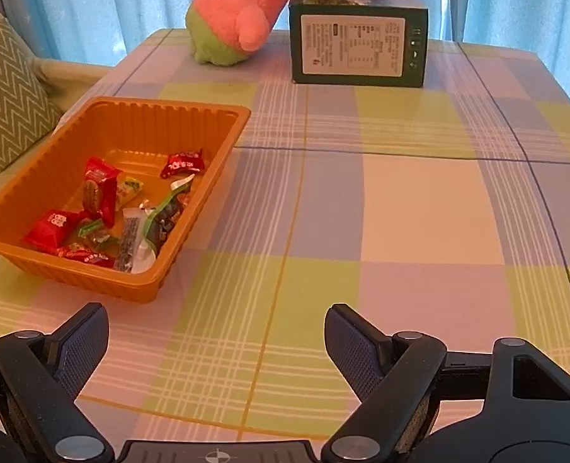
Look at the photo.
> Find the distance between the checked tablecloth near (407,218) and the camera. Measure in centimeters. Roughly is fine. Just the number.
48
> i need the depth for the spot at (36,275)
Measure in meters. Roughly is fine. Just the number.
0.42
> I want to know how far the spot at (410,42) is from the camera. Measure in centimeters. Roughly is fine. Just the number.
64
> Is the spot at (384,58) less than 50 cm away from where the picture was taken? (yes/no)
No
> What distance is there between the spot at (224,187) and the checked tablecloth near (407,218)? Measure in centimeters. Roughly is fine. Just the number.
20
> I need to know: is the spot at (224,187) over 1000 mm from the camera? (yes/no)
No
